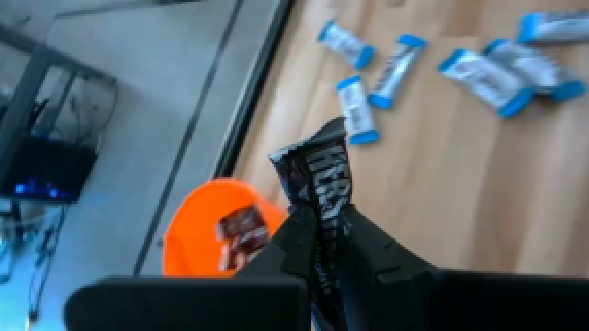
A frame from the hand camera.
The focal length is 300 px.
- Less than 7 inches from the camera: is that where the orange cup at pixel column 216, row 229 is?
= Nope.
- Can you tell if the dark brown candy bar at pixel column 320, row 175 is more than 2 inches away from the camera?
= Yep.
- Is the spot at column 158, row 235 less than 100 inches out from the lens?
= Yep.
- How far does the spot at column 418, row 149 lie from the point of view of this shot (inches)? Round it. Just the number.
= 13
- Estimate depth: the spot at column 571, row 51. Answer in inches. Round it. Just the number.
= 11
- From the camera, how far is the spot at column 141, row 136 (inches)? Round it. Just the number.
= 87
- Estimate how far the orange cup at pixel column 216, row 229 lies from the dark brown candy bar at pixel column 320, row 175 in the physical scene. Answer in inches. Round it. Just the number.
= 10
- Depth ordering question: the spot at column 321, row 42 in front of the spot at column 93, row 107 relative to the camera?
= Yep.
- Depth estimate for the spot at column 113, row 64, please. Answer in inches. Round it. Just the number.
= 108
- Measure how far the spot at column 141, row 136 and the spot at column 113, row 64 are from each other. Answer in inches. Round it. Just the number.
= 42
